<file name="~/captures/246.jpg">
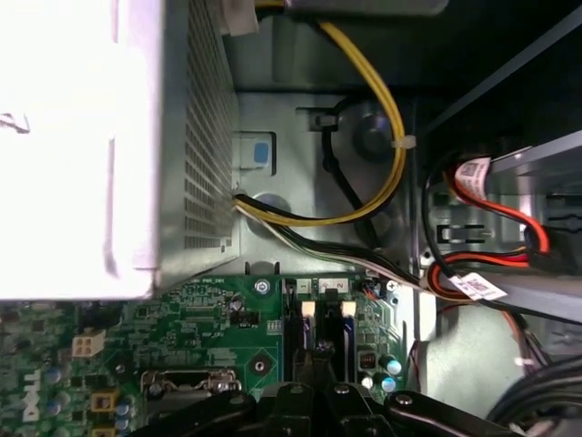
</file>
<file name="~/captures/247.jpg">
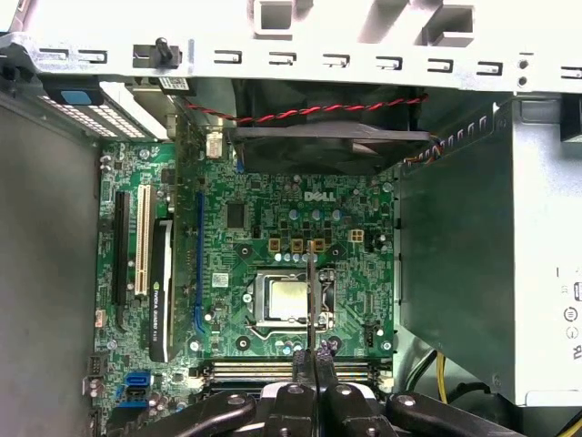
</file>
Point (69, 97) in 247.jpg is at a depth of seven inches.
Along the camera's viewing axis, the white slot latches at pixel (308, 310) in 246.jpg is eight inches out.
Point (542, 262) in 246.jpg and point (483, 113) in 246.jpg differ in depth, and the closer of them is point (542, 262) in 246.jpg.
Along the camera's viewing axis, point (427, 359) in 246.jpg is eight inches out.
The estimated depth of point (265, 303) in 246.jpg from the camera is eight inches.
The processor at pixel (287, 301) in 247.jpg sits eleven inches from the camera.
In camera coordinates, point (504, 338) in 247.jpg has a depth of seven inches.
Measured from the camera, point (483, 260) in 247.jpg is seven inches away.
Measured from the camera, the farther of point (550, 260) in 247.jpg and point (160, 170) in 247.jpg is point (160, 170) in 247.jpg.
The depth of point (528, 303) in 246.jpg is five inches.
